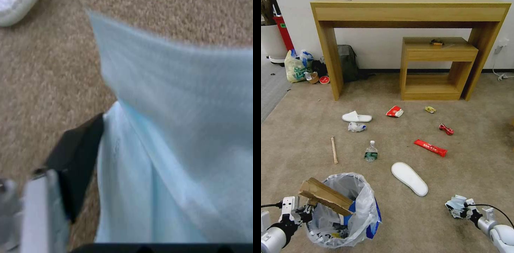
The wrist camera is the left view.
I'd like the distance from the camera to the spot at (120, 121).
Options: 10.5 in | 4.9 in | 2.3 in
4.9 in
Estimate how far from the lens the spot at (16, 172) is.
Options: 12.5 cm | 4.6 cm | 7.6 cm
12.5 cm
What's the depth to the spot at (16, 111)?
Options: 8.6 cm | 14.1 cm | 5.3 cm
14.1 cm
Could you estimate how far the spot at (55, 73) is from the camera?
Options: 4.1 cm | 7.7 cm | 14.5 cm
14.5 cm
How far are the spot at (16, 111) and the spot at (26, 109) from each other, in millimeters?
8 mm
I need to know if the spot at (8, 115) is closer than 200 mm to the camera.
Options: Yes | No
Yes
